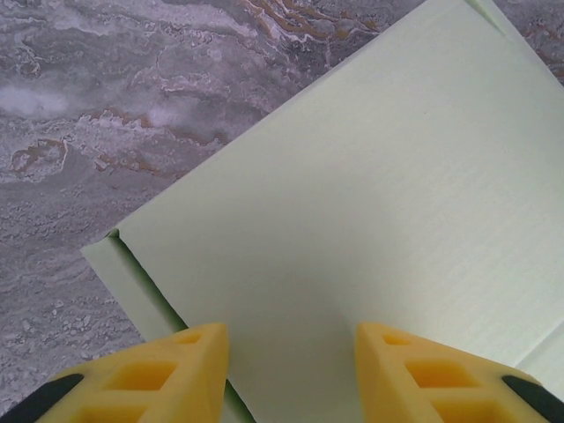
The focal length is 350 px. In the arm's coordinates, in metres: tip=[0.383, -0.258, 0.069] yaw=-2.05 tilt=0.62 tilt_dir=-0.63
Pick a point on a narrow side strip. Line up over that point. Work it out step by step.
Narrow side strip: pixel (132, 282)
Where the gripper would land: (288, 337)
Error right in the image ≈ -0.045 m
Error up in the image ≈ 0.015 m
Image right, in the arm's axes = (cos(yaw), sin(yaw)) = (cos(-2.05), sin(-2.05)) = (-0.461, -0.887)
Image up, in the arm's axes = (-sin(yaw), cos(yaw)) = (0.887, -0.461)
Move = error right · image right + error up · image up = -0.045 · (-0.461, -0.887) + 0.015 · (0.887, -0.461) = (0.034, 0.033) m
New position = tip + move = (0.383, -0.258) + (0.034, 0.033) = (0.417, -0.225) m
Distance to move = √(0.034² + 0.033²) = 0.047 m
Lined up before the move (within 0.02 m)? 0.047 ≥ 0.02, so no
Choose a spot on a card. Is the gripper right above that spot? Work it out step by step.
Card: pixel (352, 220)
Where the gripper would land: (288, 337)
Error right in the image ≈ 0.020 m
Error up in the image ≈ 0.034 m
Image right, in the arm's axes = (cos(yaw), sin(yaw)) = (cos(-2.05), sin(-2.05)) = (-0.461, -0.887)
Image up, in the arm's axes = (-sin(yaw), cos(yaw)) = (0.887, -0.461)
Move = error right · image right + error up · image up = 0.020 · (-0.461, -0.887) + 0.034 · (0.887, -0.461) = (0.021, -0.033) m
New position = tip + move = (0.383, -0.258) + (0.021, -0.033) = (0.404, -0.291) m
Distance to move = √(0.021² + (-0.033)²) = 0.039 m
Lined up (within 0.02 m)? 0.039 ≥ 0.02, so no
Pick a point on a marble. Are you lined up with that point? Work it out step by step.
Marble: pixel (106, 106)
Where the gripper would land: (288, 337)
Error right in the image ≈ -0.074 m
Error up in the image ≈ 0.088 m
Image right, in the arm's axes = (cos(yaw), sin(yaw)) = (cos(-2.05), sin(-2.05)) = (-0.461, -0.887)
Image up, in the arm's axes = (-sin(yaw), cos(yaw)) = (0.887, -0.461)
Move = error right · image right + error up · image up = -0.074 · (-0.461, -0.887) + 0.088 · (0.887, -0.461) = (0.112, 0.025) m
New position = tip + move = (0.383, -0.258) + (0.112, 0.025) = (0.495, -0.233) m
Distance to move = √(0.112² + 0.025²) = 0.115 m
Lined up (within 0.02 m)? 0.115 ≥ 0.02, so no
